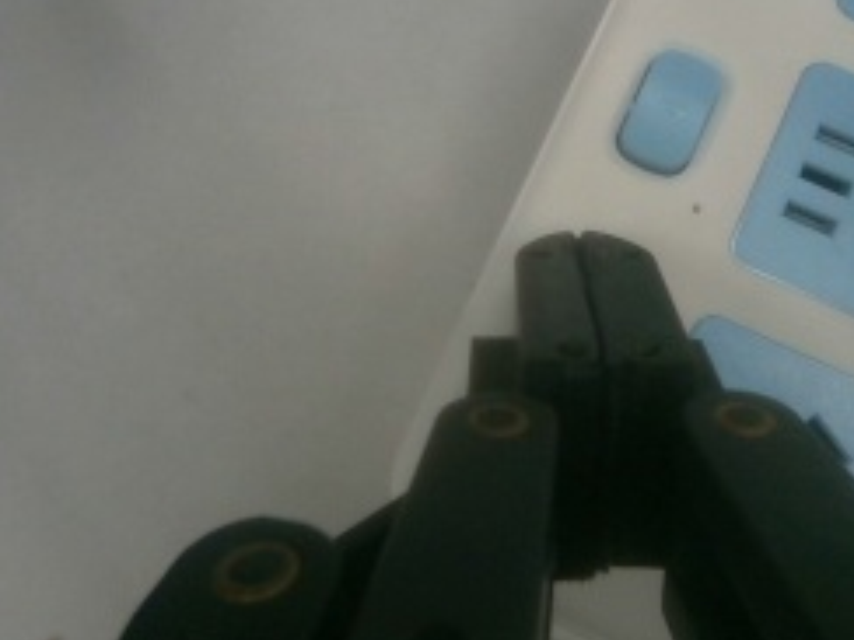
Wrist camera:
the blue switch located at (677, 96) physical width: 1 cm
